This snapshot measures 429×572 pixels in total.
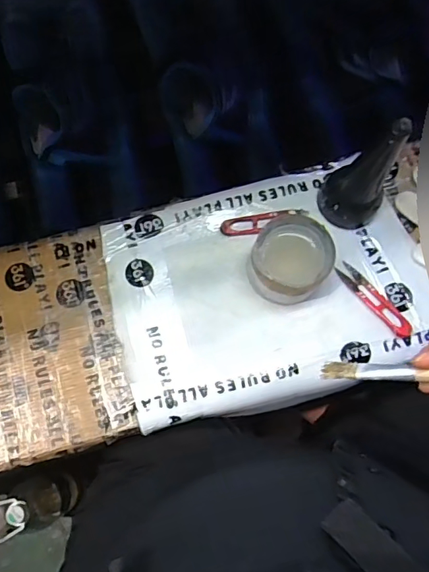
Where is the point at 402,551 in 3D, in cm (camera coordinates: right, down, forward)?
(11.6, 16.4, 29.9)

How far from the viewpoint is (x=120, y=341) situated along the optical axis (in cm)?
52.2

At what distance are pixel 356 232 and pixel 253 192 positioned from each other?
0.427 feet

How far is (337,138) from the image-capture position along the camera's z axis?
0.721m

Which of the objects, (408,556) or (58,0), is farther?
(58,0)

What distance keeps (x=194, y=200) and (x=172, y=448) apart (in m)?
0.290

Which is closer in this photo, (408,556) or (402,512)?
(408,556)

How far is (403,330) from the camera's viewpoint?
1.793 feet

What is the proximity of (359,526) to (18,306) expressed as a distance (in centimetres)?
40.9

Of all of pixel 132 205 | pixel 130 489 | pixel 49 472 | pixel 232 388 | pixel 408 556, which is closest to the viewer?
pixel 408 556

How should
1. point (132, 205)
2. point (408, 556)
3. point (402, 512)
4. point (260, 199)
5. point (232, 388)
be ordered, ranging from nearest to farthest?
point (408, 556), point (402, 512), point (232, 388), point (260, 199), point (132, 205)

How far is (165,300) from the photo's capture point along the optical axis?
542 mm

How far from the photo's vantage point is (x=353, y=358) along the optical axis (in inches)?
21.09

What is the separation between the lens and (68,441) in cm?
48.7

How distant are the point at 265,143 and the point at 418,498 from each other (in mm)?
488

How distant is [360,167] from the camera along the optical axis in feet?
1.750

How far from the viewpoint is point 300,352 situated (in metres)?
0.537

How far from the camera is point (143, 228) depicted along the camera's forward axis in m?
0.569

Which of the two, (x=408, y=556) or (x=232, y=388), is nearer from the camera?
(x=408, y=556)

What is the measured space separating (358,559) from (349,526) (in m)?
0.021

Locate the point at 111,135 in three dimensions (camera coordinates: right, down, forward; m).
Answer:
(-0.138, -0.198, 0.647)

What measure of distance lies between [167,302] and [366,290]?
0.226m

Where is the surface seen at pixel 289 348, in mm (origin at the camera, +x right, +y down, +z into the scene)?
(82, 70, 538)
